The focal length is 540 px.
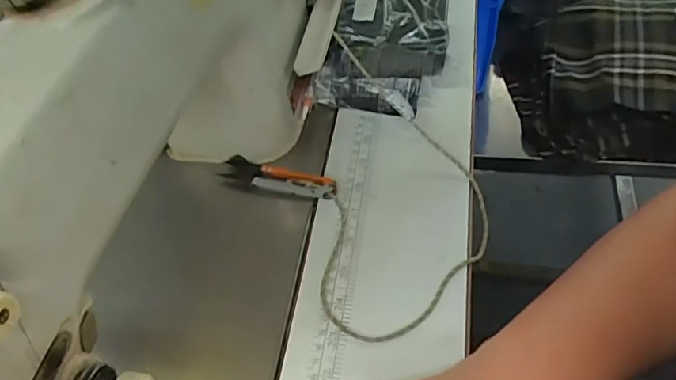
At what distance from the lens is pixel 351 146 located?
18.12 inches

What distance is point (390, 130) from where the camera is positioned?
46.7cm

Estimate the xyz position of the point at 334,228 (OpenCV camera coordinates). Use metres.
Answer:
(-0.003, 0.030, 0.415)

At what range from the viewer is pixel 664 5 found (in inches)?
29.28

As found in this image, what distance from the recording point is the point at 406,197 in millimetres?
434

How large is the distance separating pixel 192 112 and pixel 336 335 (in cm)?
20.7

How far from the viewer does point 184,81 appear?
29.9 cm

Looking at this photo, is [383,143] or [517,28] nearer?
[383,143]

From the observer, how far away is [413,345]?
1.157 ft

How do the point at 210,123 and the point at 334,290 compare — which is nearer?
the point at 334,290

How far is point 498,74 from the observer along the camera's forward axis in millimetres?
812

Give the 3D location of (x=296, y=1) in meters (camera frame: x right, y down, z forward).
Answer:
(-0.035, -0.161, 0.460)

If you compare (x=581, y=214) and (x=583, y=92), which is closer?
(x=583, y=92)

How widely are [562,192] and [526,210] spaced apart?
84mm

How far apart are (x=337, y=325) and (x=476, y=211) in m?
0.143

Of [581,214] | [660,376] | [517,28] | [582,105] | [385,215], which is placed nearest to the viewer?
[660,376]

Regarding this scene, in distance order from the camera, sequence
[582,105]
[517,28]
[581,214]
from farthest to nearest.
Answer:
[581,214], [517,28], [582,105]

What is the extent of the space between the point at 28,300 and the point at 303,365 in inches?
7.72

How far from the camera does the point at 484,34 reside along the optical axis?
2.401ft

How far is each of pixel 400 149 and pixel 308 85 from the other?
0.100 m

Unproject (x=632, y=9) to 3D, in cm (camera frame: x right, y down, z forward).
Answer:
(41.4, -25.4, 75.9)

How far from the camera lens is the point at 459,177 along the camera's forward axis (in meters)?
0.425
